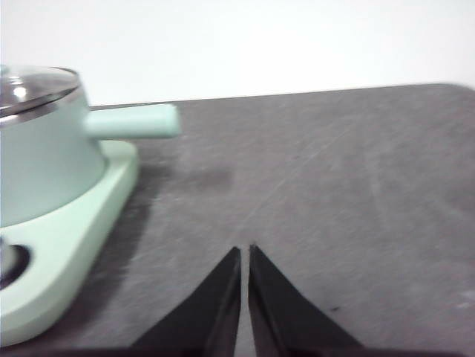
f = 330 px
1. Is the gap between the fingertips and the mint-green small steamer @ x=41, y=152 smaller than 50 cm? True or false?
True.
